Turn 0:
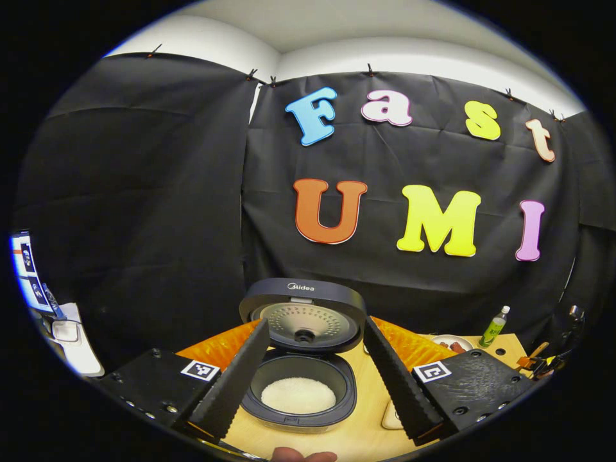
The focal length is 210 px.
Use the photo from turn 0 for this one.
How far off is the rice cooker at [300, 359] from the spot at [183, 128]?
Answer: 37.1 inches
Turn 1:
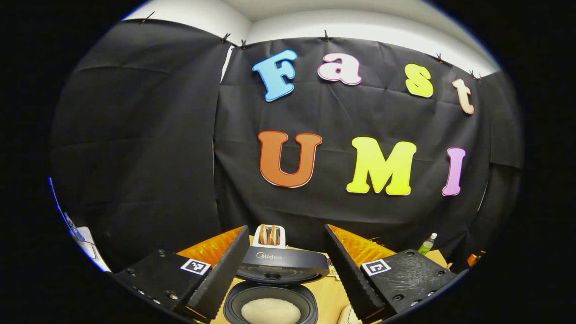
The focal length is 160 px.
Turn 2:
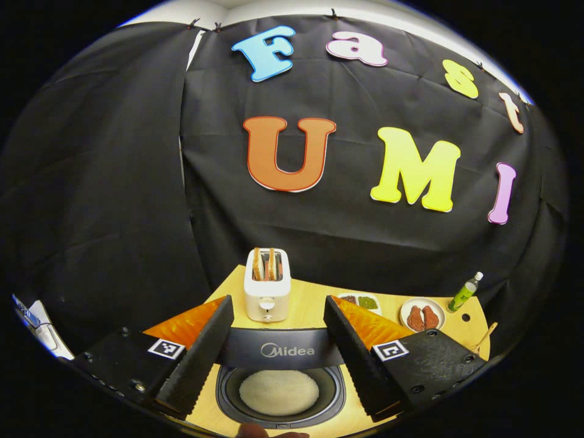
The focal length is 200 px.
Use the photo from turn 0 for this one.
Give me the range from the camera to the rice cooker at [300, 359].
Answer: 13.9 inches
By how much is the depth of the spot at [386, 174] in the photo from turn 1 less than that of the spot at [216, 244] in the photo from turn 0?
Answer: 7.4 inches
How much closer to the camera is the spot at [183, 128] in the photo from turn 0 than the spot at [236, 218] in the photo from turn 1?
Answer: 8.3 inches
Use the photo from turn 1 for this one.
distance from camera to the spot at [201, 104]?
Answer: 26.5 inches
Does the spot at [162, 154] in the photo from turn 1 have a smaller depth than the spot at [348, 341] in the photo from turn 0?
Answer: No
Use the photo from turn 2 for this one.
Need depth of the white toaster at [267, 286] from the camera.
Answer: 16.4 inches
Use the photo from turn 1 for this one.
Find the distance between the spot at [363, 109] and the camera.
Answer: 25.6 inches
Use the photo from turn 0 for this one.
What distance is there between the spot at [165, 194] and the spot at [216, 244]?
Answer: 12.9 inches
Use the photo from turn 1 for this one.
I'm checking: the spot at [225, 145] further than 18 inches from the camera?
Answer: Yes
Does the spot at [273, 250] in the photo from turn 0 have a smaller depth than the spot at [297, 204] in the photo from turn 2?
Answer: No
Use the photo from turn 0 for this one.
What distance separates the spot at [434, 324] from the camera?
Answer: 25.9 inches
